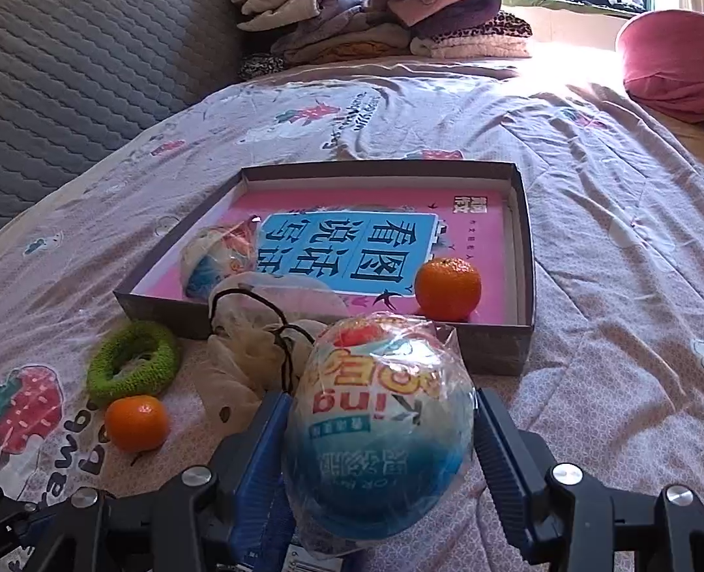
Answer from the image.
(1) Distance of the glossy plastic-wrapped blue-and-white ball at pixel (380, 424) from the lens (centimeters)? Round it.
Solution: 9
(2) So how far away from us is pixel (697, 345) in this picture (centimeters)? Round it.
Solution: 18
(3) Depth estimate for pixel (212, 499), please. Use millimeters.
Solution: 74
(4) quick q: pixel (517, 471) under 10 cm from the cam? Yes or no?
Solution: Yes.
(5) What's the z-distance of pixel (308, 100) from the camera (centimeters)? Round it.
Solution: 72
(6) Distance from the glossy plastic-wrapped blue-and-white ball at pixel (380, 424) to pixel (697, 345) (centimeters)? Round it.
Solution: 23
